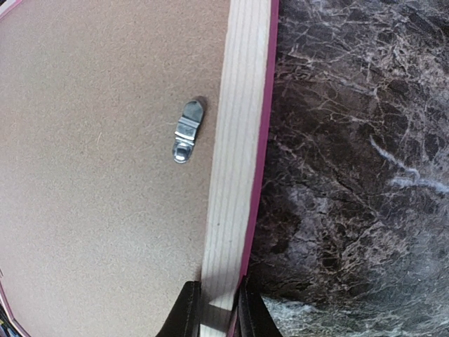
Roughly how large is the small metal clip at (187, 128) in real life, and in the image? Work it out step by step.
Actual size: about 2.7 cm
Edge pixels: (176, 162), (198, 96)
Size in the image = sqrt((198 - 176)^2 + (162 - 96)^2) = 70 px
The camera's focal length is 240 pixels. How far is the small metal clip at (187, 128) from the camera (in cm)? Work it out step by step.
Depth = focal length * actual size / size in the image = 240 * 2.7 / 70 = 9.3 cm
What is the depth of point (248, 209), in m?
0.081
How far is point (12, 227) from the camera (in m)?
0.155
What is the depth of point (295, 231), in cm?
9.1
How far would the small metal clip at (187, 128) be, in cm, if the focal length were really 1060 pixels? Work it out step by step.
Depth = focal length * actual size / size in the image = 1060 * 2.7 / 70 = 40.9 cm
